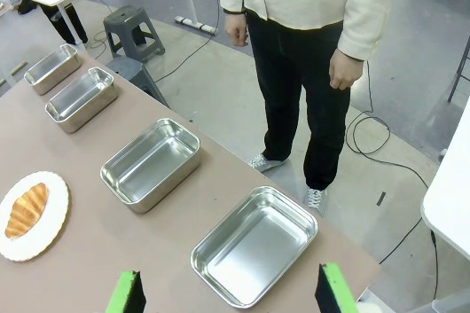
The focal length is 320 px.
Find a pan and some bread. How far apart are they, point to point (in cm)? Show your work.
Pan: pixel (254, 246), depth ≈ 53.2 cm
Bread: pixel (26, 209), depth ≈ 60.9 cm
Offset in the image plane ≈ 47.3 cm
Depth offset = 60.9 - 53.2 = 7.7 cm
Total distance = √(offset in the image plane² + depth offset²) = √(47.3² + 7.7²) = 47.9 cm
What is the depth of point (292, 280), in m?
0.488
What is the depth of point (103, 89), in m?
0.742
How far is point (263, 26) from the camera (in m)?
0.872
